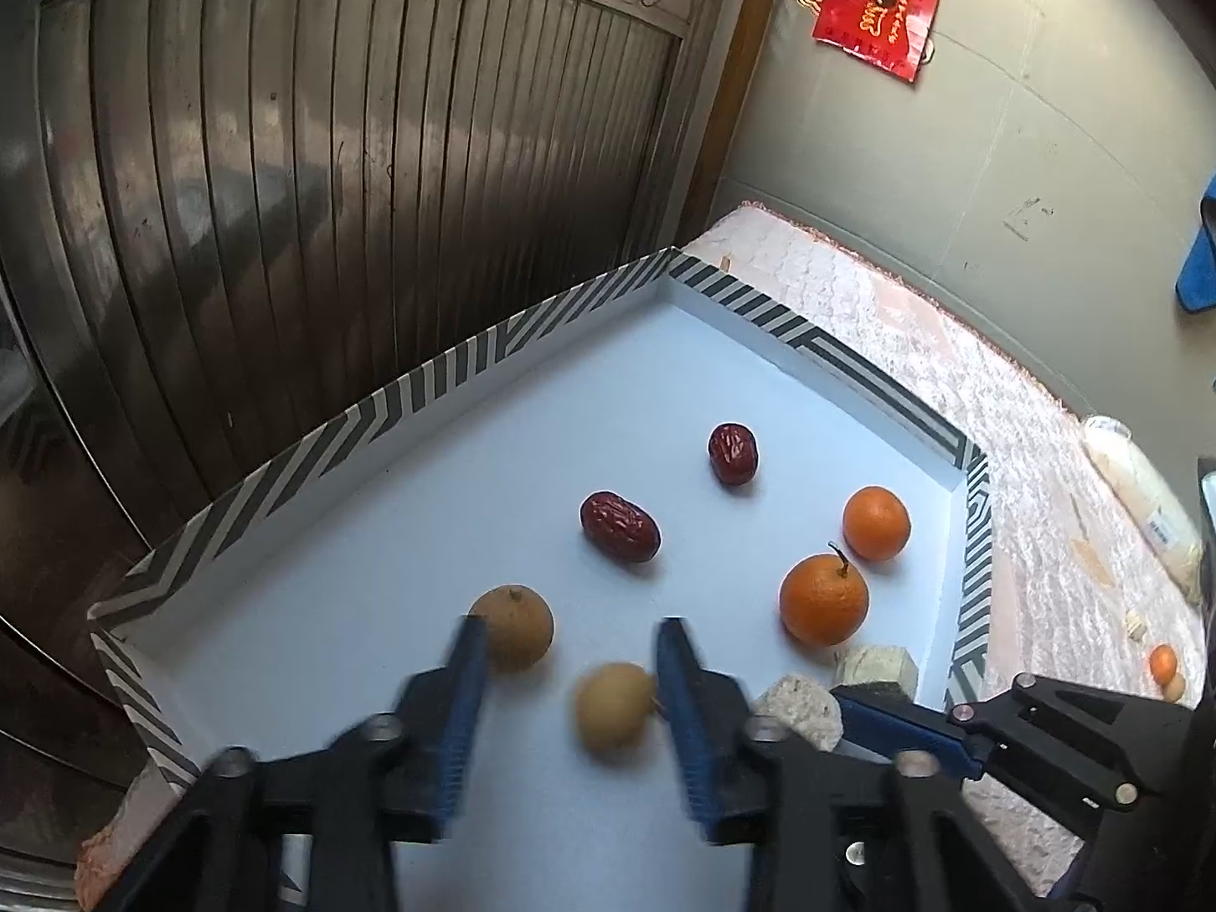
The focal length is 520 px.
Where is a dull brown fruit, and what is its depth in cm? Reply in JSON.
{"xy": [517, 619], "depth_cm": 13.4}
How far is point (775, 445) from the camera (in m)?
0.230
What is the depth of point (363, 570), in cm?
15.5
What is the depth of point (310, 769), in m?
0.069
